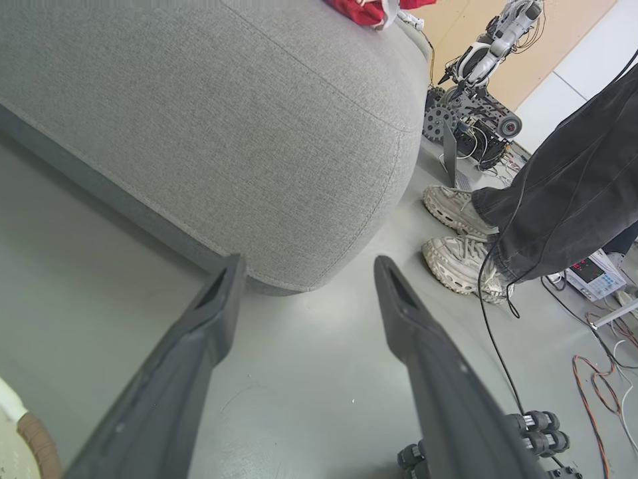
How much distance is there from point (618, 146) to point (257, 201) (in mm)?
714

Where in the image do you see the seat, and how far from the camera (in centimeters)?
(211, 100), 27.8 centimeters

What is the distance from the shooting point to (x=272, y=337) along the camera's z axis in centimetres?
46.5

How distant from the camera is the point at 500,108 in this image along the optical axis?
1713 millimetres

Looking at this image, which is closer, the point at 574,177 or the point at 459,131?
the point at 574,177

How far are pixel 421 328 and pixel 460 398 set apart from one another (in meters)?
0.020

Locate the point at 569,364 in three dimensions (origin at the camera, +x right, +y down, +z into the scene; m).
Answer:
(0.699, 0.347, 0.880)

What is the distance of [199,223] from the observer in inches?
13.49

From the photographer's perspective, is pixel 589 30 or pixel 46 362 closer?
pixel 46 362

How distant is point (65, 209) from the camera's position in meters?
0.402

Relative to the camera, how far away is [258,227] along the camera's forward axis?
1.076 feet

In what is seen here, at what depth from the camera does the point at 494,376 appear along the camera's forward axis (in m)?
0.663

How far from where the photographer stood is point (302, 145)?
286 millimetres

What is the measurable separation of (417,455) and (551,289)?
1122 mm

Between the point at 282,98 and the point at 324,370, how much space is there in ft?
1.229

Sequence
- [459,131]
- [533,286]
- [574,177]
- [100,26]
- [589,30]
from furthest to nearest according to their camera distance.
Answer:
[589,30] > [459,131] > [533,286] > [574,177] > [100,26]

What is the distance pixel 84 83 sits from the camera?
29.2 centimetres

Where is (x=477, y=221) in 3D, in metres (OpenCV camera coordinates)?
(0.497, -0.054, 1.024)
